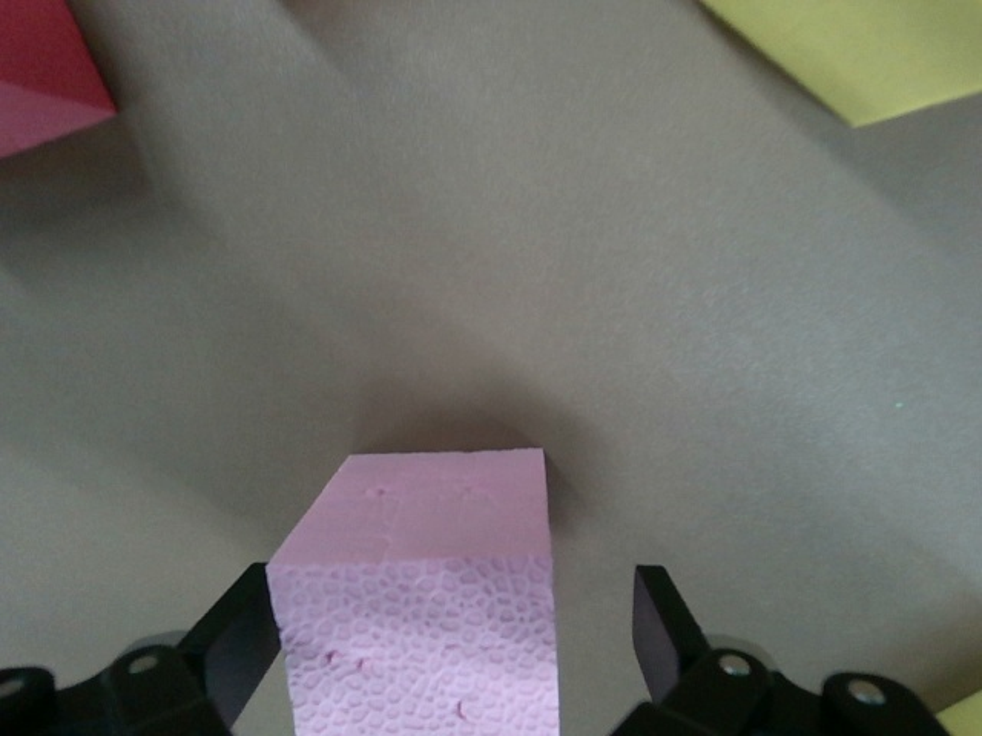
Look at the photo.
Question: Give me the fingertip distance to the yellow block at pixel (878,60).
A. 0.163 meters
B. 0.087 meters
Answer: A

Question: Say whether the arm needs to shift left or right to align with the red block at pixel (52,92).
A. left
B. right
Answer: A

